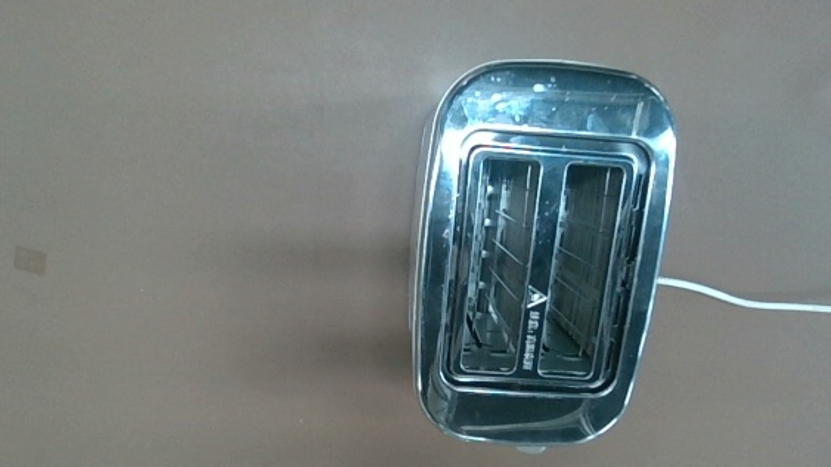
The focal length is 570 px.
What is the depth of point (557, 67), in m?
0.343
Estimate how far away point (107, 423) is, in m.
0.584
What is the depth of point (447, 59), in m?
0.506
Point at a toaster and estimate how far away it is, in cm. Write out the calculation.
Location: (543, 271)
Opposite edges: (520, 445), (556, 61)
Apparent size = sqrt((556 - 520)^2 + (445 - 61)^2) = 386 px
True size: about 25.0 cm
Depth = focal length * true size / apparent size = 570 * 25.0 / 386 = 36.9 cm
